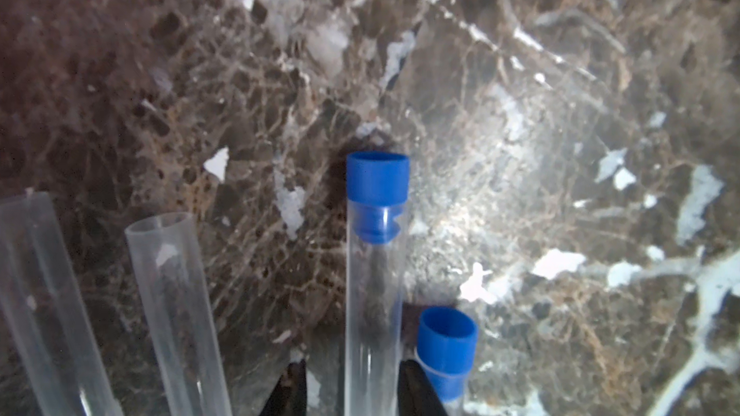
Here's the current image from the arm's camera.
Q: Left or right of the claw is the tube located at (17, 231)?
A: Left
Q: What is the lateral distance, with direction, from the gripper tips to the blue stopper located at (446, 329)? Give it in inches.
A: Right 1.0in
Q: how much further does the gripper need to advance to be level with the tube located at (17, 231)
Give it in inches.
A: 0.6in
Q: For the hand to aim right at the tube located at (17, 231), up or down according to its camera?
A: Up
